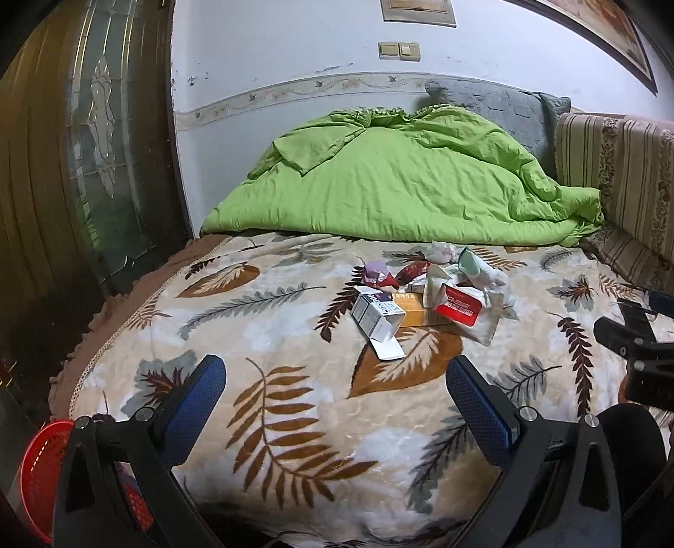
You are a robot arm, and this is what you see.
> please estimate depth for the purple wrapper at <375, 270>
Roughly 40.2 centimetres
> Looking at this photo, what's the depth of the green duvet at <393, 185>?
Roughly 68.9 centimetres
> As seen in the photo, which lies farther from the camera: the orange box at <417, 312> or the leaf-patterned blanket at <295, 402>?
The orange box
